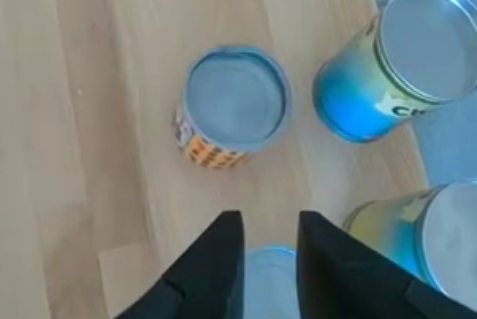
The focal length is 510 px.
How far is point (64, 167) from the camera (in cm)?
46.9
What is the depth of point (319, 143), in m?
0.357
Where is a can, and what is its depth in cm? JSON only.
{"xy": [409, 65], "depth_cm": 27.1}
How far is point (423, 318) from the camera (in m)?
0.063
